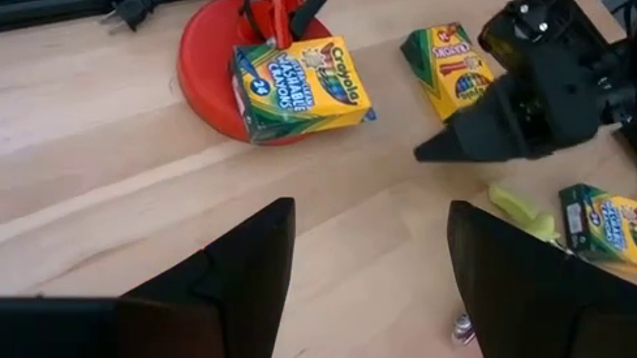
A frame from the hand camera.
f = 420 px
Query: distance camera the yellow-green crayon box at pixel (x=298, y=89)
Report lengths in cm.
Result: 33.4
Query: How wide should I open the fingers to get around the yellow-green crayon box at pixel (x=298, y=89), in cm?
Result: 10.2
